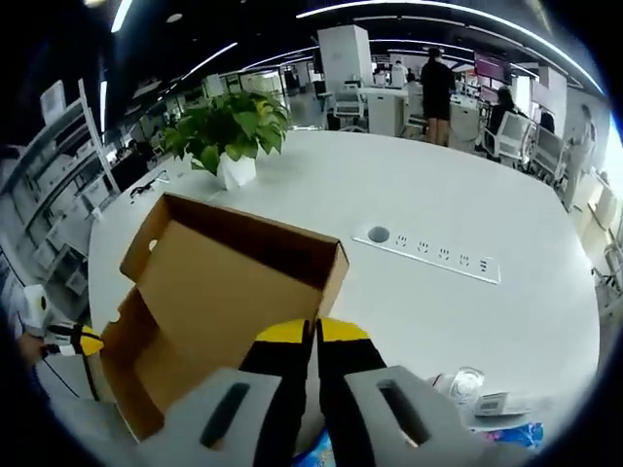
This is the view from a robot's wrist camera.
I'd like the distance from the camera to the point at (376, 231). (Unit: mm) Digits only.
373
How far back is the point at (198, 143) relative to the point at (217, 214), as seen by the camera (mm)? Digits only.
241
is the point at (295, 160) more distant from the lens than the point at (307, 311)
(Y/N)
Y
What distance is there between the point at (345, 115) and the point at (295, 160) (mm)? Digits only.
2549
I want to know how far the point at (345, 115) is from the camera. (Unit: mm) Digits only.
2687
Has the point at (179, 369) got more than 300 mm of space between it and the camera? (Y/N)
N
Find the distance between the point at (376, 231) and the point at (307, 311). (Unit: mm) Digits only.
265
